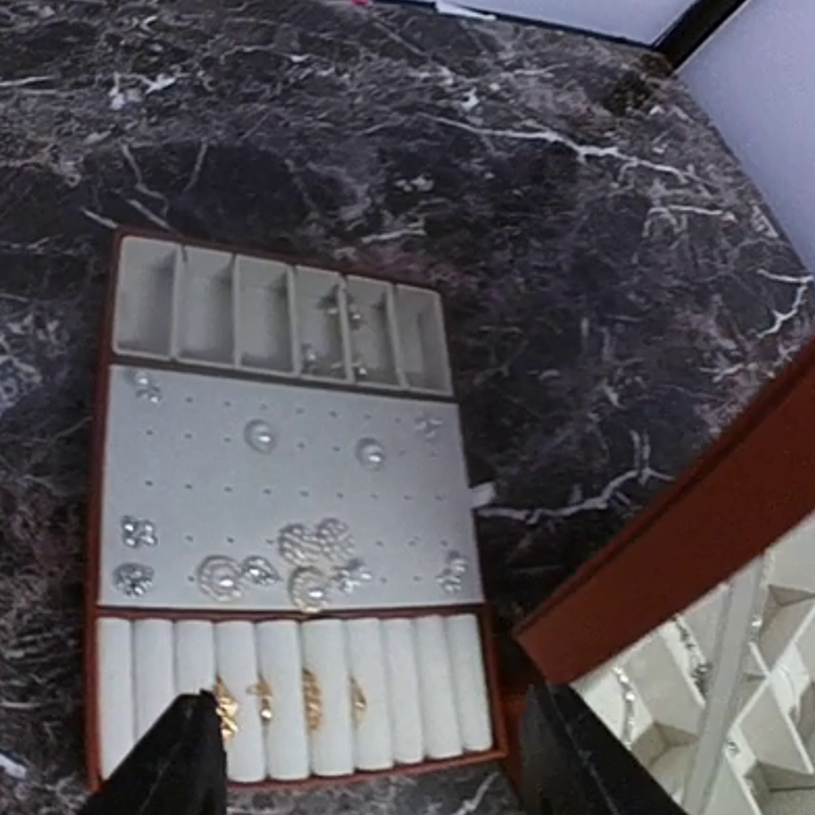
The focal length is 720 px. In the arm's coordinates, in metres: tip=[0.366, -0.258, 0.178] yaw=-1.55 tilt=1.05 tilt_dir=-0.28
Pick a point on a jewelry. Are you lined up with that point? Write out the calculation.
Jewelry: at (308, 676)
Spot straight below the gripper: (160, 728)
Offset right in the image ≈ 0.046 m
Offset up in the image ≈ 0.021 m
Image right, in the arm's axes = (cos(yaw), sin(yaw)) = (cos(-1.55), sin(-1.55)) = (0.021, -1.000)
Image up, in the arm's axes = (-sin(yaw), cos(yaw)) = (1.000, 0.021)
Move = offset right × image right + offset up × image up = 0.046 × (0.021, -1.000) + 0.021 × (1.000, 0.021) = (0.022, -0.046) m
New position = tip + move = (0.366, -0.258) + (0.022, -0.046) = (0.388, -0.304) m
Distance to move = √(0.022² + (-0.046)²) = 0.051 m
Lined up (within 0.02 m)? 0.051 ≥ 0.02, so no
